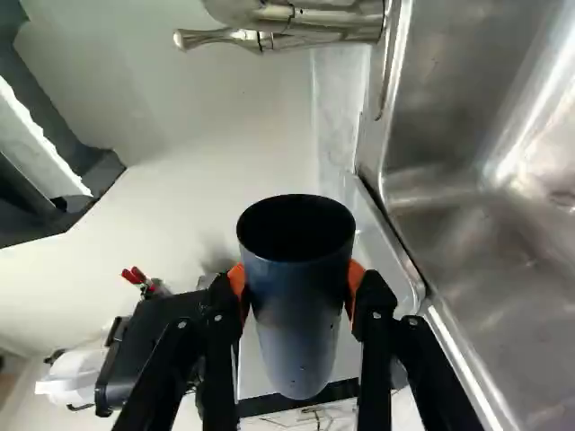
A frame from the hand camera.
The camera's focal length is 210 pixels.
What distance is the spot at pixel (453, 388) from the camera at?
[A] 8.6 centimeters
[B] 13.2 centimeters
A
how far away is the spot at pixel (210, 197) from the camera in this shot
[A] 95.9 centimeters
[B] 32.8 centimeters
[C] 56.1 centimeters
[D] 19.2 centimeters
C
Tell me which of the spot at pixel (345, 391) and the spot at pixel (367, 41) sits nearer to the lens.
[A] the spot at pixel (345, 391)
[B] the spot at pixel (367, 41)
B
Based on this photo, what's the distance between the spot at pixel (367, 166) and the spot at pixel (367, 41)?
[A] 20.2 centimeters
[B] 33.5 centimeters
A
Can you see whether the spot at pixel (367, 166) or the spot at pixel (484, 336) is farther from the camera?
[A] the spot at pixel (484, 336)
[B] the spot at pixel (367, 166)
B
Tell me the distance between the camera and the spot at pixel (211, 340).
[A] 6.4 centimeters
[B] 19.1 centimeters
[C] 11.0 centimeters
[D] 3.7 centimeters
C
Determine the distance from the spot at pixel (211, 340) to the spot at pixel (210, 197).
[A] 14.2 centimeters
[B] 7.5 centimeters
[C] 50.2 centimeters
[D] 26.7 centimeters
C
